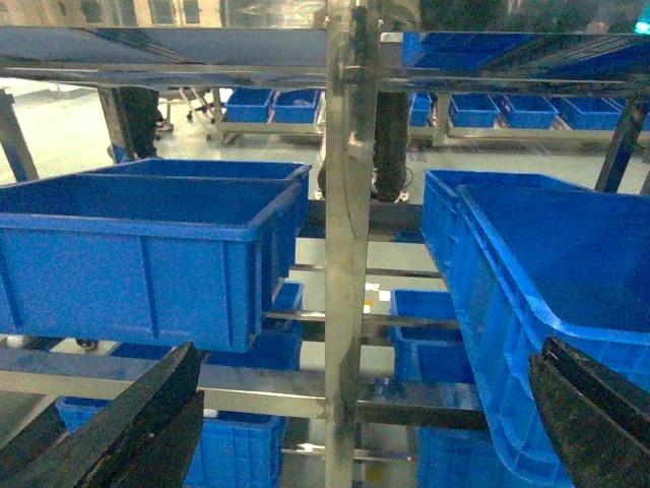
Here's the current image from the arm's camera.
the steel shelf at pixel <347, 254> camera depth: 378 millimetres
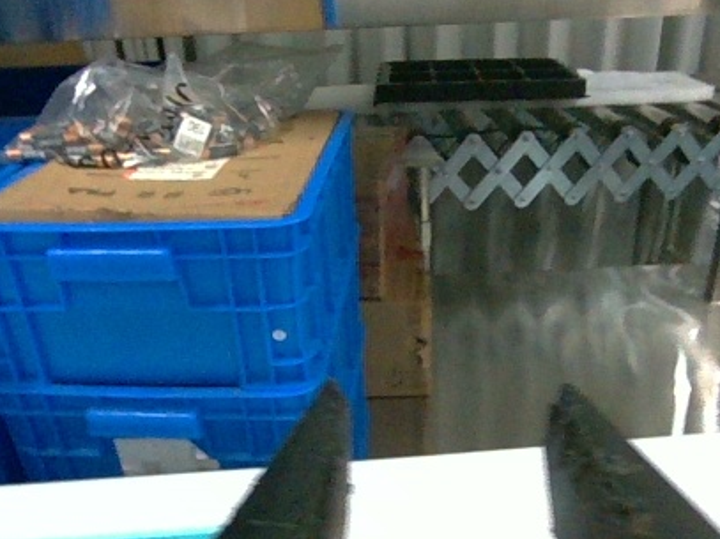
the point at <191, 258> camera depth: 579 millimetres
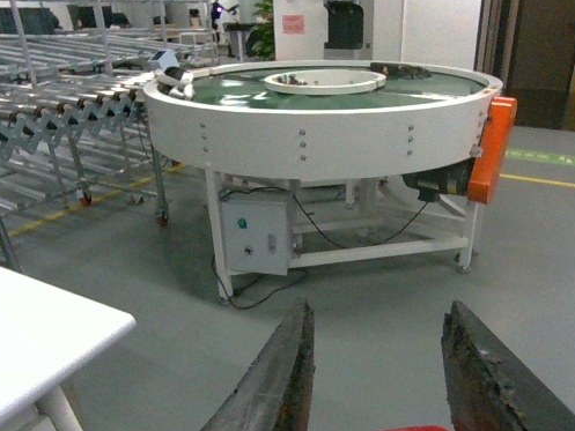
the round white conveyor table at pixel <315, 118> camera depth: 1543 millimetres
